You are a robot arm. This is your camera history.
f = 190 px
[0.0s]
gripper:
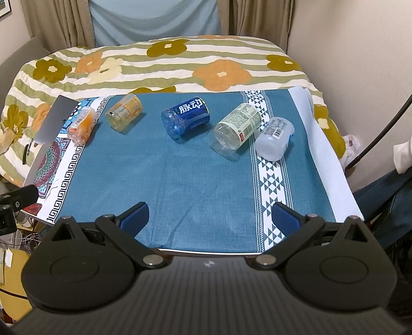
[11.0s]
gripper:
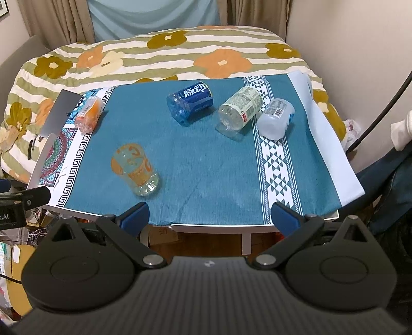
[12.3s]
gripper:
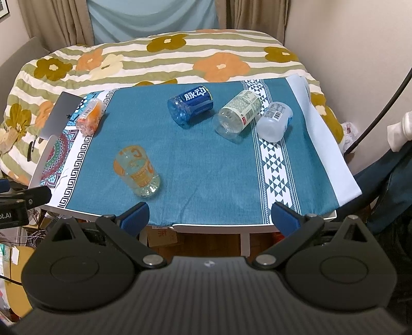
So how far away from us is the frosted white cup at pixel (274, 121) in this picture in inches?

I'd say 13.8 in.

